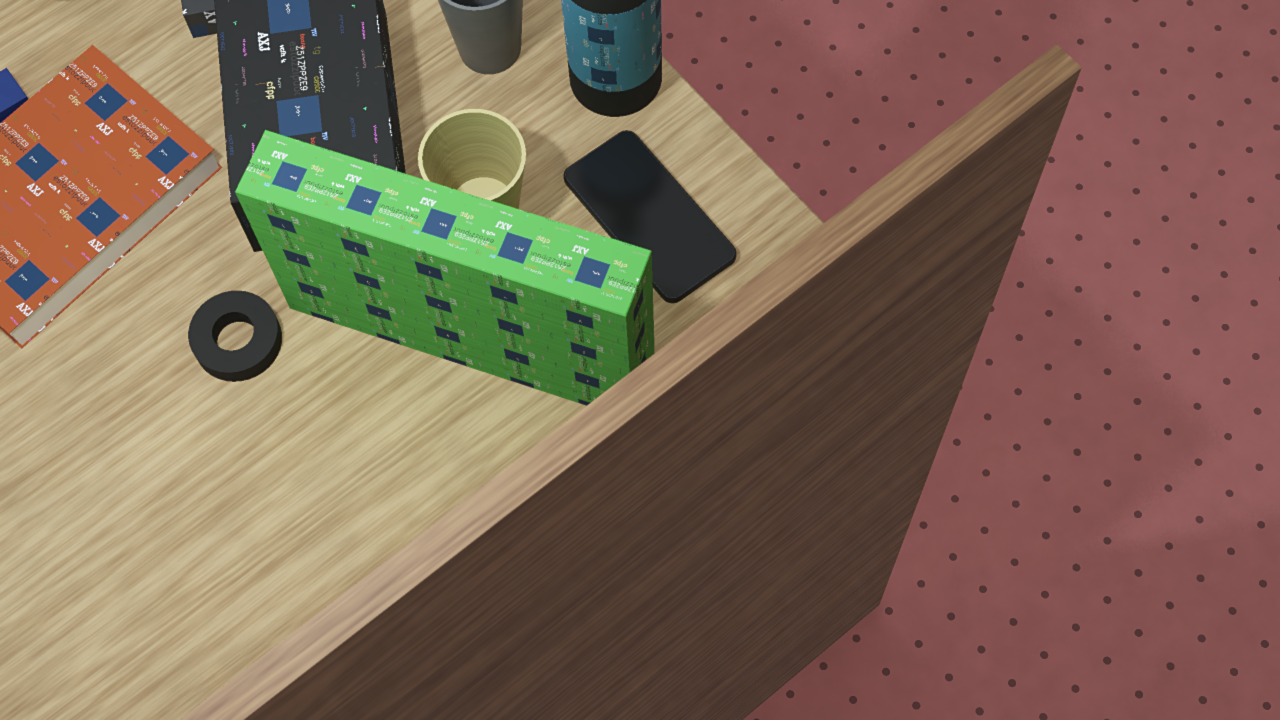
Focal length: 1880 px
Operator: Is the distance from the camera to pixel x=629, y=488 greater than the distance to the box seen at x=306, y=81? Answer yes or no.
Robot: no
Operator: Find the distance between the box seen at x=306, y=81 and the cup seen at x=475, y=155. Measure in cm. Round it. Don't use digits.
Robot: fourteen centimetres
Operator: Along the viewing direction, how far away is the book seen at x=85, y=186? Measure in cm. Round it. Don't use digits.
Robot: one hundred forty-seven centimetres
Operator: Is the cup seen at x=475, y=155 out past 300 centimetres from the camera? Answer yes or no.
Robot: no
Operator: From the camera's point of view, how much farther is pixel x=1154, y=494 than pixel x=377, y=305? Measure in cm. Round it. Don't use digits.
Robot: seventy-six centimetres
Operator: Looking at this photo, what's the depth of pixel x=409, y=165? Measure in cm. Round it. Don't use digits.
Robot: one hundred fifty-one centimetres
Operator: More than 220 centimetres between the camera and pixel x=119, y=108? Answer yes or no.
Robot: no
Operator: Who's farther from the camera here, pixel x=847, y=200 or pixel x=717, y=573?
Robot: pixel x=847, y=200
